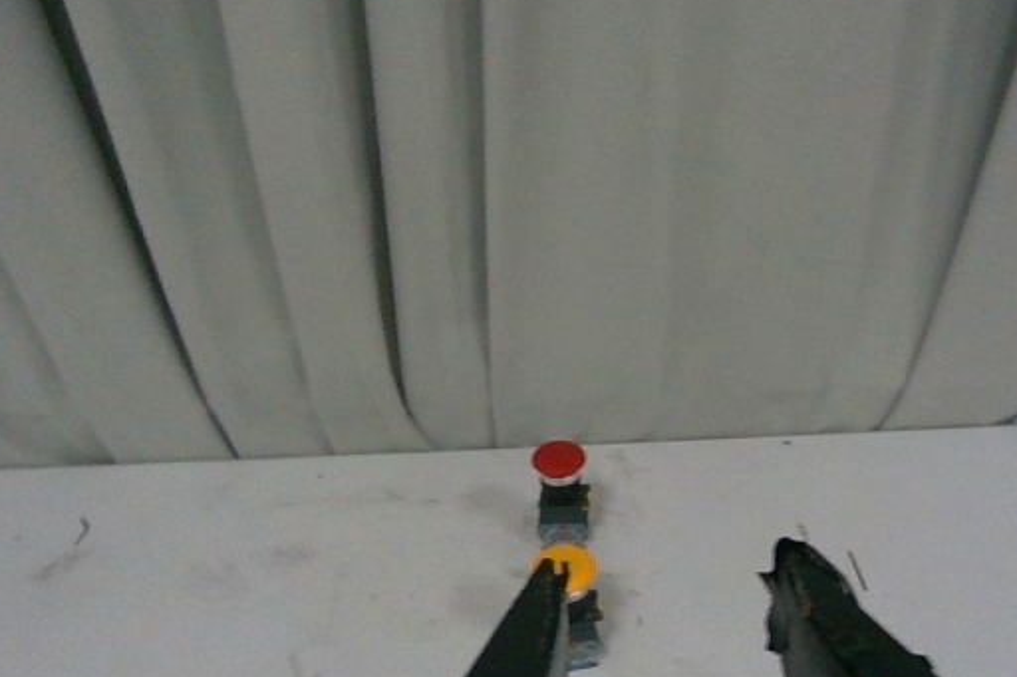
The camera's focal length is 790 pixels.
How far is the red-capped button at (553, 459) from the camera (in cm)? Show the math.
Actual span ≈ 3.6 cm
Opposite edges: (533, 459), (584, 459)
Span in pixels = 584 − 533 = 51 px
Distance = focal length × actual span ÷ span in pixels = 790 × 3.6 ÷ 51 = 55.8 cm
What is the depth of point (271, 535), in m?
0.614
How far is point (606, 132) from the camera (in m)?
0.516
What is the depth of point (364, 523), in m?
0.623
